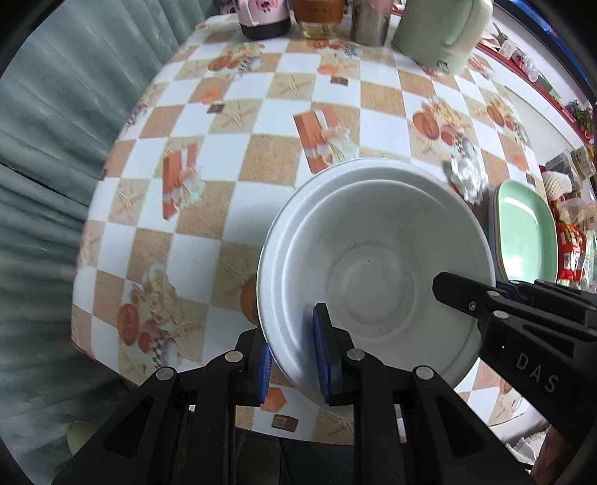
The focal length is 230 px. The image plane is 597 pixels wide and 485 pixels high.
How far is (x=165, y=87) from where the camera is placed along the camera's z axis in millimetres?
270

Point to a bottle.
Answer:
[317,18]

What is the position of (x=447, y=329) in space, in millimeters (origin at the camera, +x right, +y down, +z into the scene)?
(92, 45, 110)

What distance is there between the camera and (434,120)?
0.23 m

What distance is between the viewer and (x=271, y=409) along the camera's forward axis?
19.2 centimetres

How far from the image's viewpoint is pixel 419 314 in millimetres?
129

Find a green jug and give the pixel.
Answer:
(439,30)

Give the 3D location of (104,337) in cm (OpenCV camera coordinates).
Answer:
(-25.1, 11.0, 21.4)

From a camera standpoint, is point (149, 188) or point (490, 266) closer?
point (490, 266)

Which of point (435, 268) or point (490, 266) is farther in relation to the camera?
point (435, 268)

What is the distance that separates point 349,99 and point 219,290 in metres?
0.28

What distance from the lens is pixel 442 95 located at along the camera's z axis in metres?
0.24

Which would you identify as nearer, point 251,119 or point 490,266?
point 490,266

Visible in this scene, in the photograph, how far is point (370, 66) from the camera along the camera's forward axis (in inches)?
10.03

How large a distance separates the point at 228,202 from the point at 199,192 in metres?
0.04

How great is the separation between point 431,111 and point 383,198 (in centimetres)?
25.6

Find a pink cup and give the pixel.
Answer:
[260, 18]

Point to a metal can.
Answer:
(370, 22)

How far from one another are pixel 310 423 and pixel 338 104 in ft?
1.21

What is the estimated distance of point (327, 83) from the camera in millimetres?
251

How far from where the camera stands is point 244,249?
0.22m
